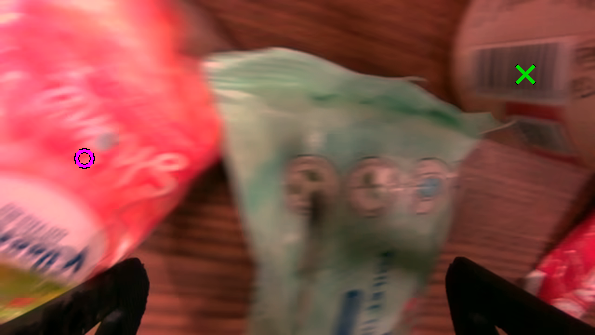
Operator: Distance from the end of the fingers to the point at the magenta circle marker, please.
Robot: 65 millimetres
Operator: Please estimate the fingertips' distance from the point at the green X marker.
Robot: 84 millimetres
